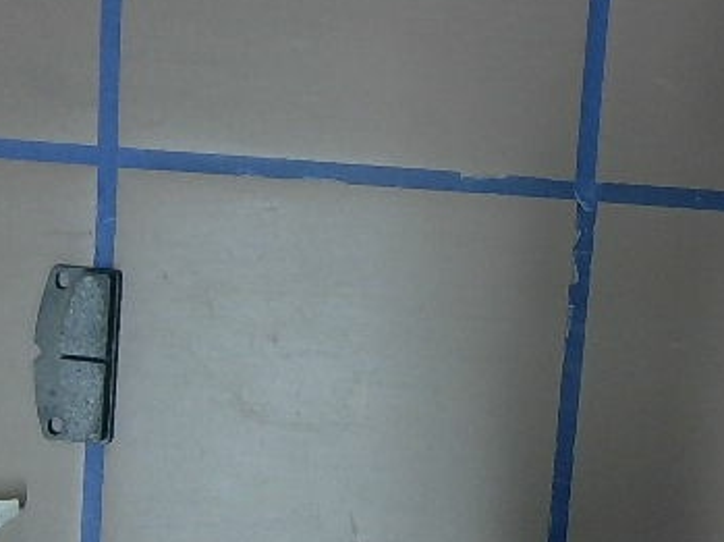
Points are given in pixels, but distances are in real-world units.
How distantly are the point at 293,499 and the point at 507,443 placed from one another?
0.115 m

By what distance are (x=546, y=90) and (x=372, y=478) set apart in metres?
0.216

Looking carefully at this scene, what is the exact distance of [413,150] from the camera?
48.2cm

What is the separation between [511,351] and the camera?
486 millimetres

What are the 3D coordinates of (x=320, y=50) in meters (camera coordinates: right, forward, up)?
(-0.020, 0.481, 0.109)

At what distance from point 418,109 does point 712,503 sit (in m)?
0.253

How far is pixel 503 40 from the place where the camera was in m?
0.474

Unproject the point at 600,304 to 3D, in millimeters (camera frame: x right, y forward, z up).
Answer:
(121, 481, -17)

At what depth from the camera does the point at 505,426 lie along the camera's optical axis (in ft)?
1.607

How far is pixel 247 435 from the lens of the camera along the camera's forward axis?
500mm

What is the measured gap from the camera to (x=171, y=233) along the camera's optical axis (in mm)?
495

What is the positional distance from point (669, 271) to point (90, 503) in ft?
1.055

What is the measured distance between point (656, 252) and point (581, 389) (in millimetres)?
79

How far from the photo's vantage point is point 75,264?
1.635ft

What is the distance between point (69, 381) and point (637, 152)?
30.8 cm

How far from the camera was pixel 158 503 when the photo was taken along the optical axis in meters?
0.507

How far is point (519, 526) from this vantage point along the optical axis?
0.494 metres

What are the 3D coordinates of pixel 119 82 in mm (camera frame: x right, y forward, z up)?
(-120, 490, 94)
